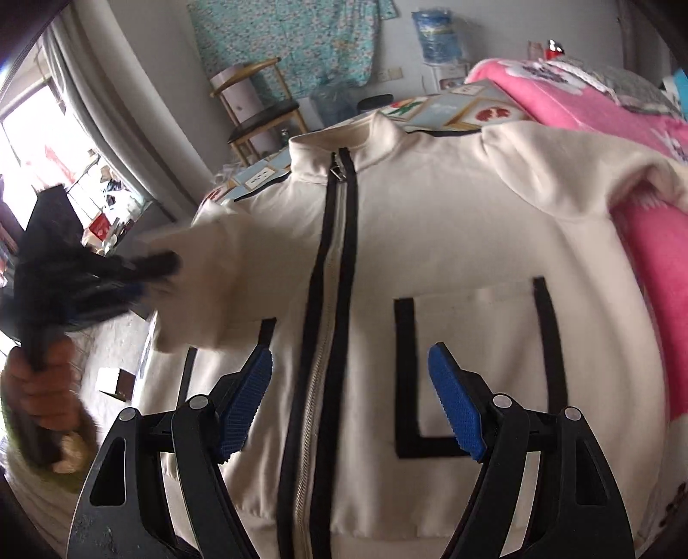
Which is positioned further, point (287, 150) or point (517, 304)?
point (287, 150)

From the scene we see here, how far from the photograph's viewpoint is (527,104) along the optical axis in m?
0.33

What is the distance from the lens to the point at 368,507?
0.12 m

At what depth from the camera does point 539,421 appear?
0.06 meters

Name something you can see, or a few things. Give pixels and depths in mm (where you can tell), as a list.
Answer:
- wooden chair (257, 112)
- water bottle (437, 36)
- pink blanket (580, 99)
- cream zip jacket (452, 240): 221 mm
- zipper (331, 301): 235 mm

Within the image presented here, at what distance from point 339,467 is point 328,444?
0.062ft

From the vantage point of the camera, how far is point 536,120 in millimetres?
308

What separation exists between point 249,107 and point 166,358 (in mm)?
1738

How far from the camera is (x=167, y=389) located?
0.23 m

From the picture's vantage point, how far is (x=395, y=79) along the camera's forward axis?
1425 mm

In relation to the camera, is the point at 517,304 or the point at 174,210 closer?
the point at 517,304

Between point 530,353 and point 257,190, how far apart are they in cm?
45.7

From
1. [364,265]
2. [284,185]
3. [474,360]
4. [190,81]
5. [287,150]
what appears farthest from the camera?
[190,81]

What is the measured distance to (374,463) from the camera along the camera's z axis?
14.3cm

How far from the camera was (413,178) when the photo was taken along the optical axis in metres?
0.30

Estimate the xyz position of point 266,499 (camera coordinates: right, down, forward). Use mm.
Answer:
(-65, 167, 144)

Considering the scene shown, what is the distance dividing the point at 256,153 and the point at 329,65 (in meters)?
0.80

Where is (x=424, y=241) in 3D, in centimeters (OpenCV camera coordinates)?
(6.6, -3.6, 23.1)
